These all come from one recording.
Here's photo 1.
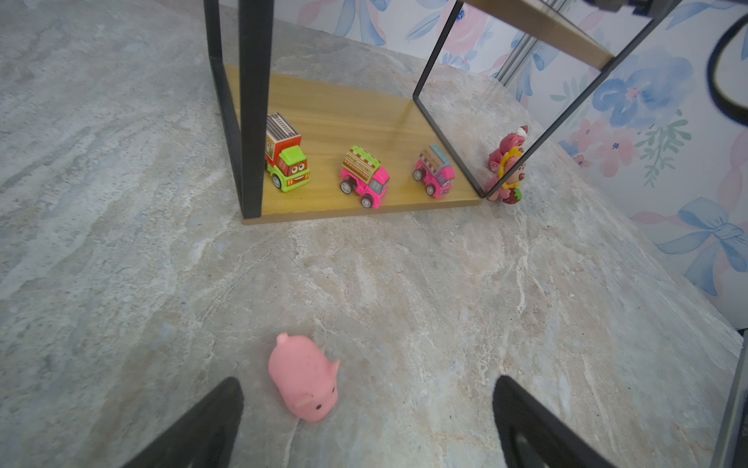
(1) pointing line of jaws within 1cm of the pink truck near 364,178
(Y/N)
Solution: N
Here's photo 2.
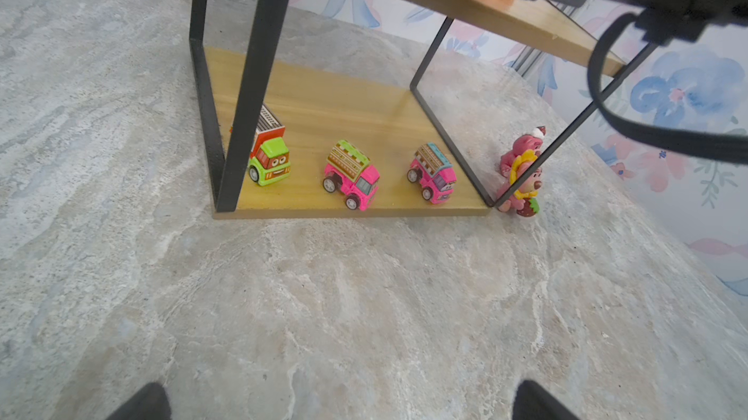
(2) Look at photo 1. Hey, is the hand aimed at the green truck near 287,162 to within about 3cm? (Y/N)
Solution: N
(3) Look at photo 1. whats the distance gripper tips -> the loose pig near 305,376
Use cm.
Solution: Approx. 6.6cm
